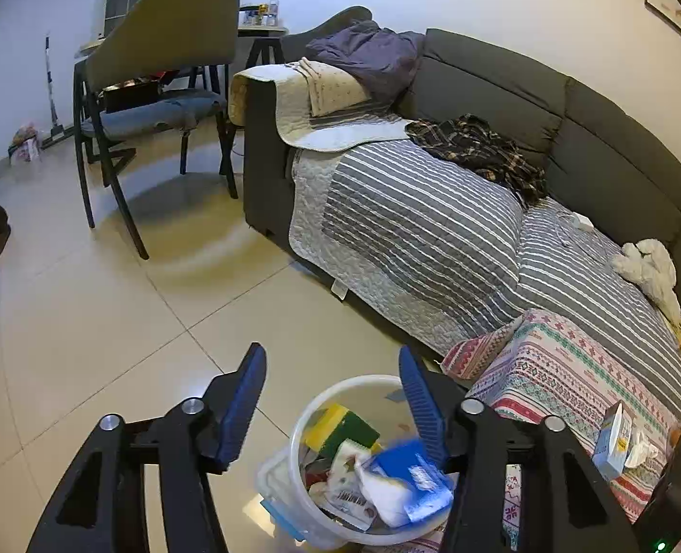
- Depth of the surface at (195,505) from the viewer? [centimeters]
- 4.2 cm
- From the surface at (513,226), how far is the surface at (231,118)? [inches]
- 30.8 in
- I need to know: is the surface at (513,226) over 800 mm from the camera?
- no
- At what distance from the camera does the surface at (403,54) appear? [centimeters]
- 76.7 cm
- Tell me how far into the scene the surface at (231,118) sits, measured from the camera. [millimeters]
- 731 mm
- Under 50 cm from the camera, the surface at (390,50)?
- no
